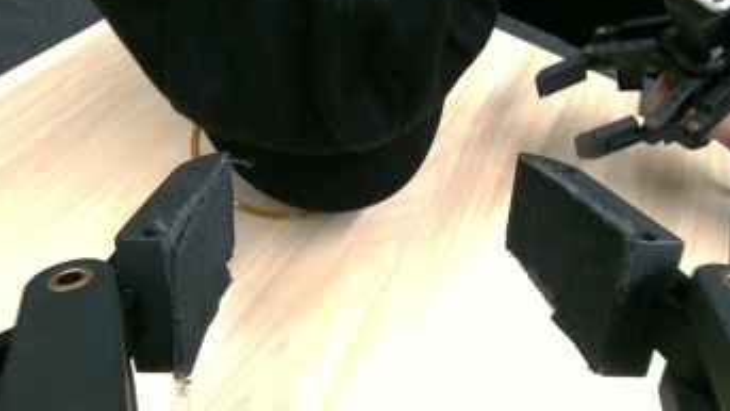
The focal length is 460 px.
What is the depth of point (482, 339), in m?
0.308
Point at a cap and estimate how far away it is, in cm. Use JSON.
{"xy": [296, 37], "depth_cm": 19.8}
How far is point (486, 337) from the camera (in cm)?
30.9
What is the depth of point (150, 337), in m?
0.072
